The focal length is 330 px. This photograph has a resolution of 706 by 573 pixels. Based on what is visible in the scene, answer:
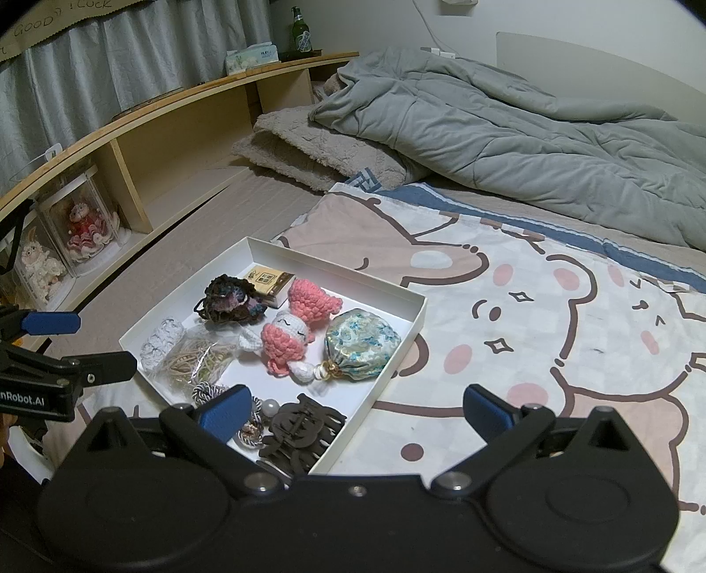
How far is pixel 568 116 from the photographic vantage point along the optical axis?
2.271 ft

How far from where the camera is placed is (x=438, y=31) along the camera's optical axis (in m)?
0.860

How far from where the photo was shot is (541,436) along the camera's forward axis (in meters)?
0.066

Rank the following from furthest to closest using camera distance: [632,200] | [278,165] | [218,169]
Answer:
[218,169], [278,165], [632,200]

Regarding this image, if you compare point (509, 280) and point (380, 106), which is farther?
point (380, 106)

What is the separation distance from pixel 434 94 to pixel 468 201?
13.06 inches

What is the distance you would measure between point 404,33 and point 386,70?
38.3 cm

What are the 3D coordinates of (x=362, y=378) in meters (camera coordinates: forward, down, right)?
(0.359, 0.080, 0.002)

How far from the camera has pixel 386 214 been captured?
1.931 feet

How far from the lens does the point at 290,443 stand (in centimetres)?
26.5

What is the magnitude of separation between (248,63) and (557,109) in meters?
0.963

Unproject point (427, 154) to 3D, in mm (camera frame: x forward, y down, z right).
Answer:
(662, -337, 148)

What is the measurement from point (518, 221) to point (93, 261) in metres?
0.919

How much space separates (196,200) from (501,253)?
713mm

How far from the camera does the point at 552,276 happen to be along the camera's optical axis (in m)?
0.435

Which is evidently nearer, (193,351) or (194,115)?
(193,351)

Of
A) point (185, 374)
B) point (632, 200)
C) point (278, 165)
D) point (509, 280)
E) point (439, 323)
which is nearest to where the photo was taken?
point (185, 374)

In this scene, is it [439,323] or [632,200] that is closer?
[439,323]

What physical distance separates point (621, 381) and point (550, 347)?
11.0 cm

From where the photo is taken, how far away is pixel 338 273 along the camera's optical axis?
44.6 cm

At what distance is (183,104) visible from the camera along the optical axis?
58.8 cm

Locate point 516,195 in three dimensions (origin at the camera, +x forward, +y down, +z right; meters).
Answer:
(0.637, -0.243, 0.342)

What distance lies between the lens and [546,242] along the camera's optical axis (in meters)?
0.481
